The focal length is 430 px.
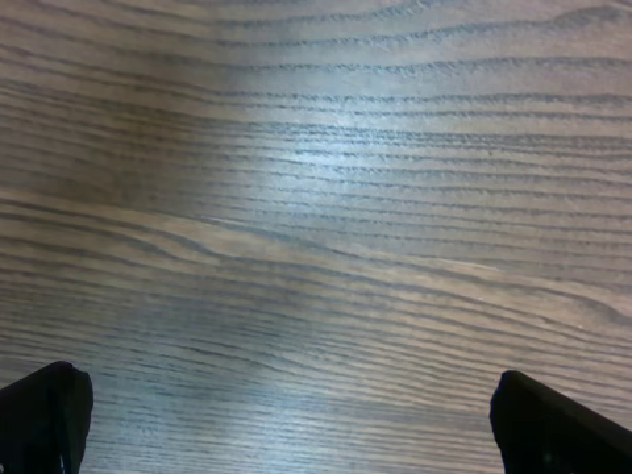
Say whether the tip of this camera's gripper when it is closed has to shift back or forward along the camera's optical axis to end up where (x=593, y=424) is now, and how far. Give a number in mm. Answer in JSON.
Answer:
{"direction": "back", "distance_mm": 24}

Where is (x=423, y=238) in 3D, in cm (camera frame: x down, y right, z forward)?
(0.1, 4.7, 19.3)

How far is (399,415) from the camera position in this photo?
0.685ft

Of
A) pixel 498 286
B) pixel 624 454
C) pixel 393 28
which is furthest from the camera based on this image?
pixel 498 286

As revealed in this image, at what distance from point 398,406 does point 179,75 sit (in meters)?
0.177

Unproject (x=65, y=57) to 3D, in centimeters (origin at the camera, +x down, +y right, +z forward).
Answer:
(-6.7, -9.4, 15.3)

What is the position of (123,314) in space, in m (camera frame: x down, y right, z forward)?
(0.033, -0.082, 0.175)

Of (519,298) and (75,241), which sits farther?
(519,298)

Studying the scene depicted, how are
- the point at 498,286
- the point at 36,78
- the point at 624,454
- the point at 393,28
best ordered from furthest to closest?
the point at 498,286 > the point at 393,28 > the point at 36,78 > the point at 624,454

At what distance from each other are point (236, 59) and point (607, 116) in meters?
0.165

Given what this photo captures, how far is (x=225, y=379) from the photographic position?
7.44 inches

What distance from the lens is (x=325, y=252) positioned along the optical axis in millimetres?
186

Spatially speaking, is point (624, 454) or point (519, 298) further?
point (519, 298)

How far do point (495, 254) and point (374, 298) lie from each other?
0.060 meters

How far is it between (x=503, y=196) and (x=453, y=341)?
71 mm

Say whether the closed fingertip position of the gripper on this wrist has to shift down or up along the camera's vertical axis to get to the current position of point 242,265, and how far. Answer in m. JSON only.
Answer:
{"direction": "up", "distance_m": 0.022}

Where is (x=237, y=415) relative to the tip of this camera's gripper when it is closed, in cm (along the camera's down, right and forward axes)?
(4.8, -2.9, 9.9)

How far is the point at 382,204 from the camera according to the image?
0.187 meters

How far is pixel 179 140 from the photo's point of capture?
0.166 m

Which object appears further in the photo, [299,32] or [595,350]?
[595,350]

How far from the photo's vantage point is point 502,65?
0.185 meters

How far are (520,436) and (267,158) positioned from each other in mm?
128

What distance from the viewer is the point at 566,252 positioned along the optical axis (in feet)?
0.682

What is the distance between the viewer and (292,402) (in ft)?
0.647

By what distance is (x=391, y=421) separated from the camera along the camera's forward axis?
0.685 ft

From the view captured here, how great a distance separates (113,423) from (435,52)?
0.211 metres

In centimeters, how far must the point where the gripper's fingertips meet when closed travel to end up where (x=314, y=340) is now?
9.9
